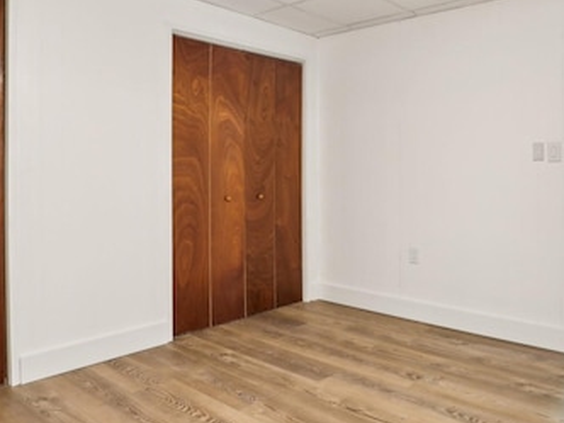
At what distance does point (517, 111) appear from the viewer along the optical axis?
122 inches

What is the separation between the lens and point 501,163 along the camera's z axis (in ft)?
10.5

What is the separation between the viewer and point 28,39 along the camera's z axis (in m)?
2.92

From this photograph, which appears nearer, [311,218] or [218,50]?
[218,50]

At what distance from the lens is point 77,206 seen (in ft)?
10.3

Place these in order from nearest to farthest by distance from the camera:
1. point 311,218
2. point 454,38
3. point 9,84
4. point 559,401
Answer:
1. point 559,401
2. point 9,84
3. point 454,38
4. point 311,218

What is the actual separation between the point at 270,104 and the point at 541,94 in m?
2.12

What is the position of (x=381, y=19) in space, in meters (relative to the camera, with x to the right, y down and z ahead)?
(0.80, -1.53, 3.76)

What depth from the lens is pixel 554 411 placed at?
217cm

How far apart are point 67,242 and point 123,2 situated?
1494 mm

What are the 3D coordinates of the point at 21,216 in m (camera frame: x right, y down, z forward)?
(-1.36, 0.01, 2.97)

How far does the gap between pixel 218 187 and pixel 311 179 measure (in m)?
0.96

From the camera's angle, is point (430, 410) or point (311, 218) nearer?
point (430, 410)

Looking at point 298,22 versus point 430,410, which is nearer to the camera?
point 430,410

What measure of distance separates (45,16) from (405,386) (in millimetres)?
2825

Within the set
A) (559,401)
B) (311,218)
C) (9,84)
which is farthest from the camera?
(311,218)

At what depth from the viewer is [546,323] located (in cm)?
301

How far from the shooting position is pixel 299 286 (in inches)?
176

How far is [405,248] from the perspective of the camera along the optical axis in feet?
12.7

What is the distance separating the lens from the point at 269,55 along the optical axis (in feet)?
13.3

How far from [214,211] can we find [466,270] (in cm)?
191

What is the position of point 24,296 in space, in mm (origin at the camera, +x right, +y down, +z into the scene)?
(-1340, 444, 2993)

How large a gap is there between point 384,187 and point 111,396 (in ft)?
7.78
